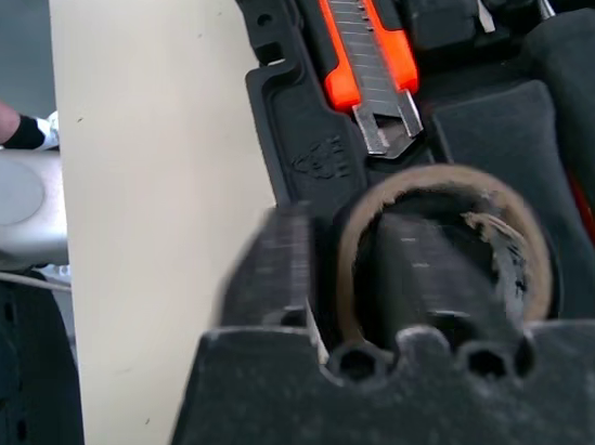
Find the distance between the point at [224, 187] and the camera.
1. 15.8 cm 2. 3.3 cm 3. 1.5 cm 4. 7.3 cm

1. 15.8 cm

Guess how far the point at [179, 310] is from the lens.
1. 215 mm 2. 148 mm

2. 148 mm

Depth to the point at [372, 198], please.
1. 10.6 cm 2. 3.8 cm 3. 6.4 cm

1. 10.6 cm

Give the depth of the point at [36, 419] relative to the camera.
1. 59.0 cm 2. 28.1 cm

2. 28.1 cm

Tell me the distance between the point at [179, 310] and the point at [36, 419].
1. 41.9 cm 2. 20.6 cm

2. 20.6 cm

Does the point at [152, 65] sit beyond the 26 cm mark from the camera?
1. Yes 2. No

2. No

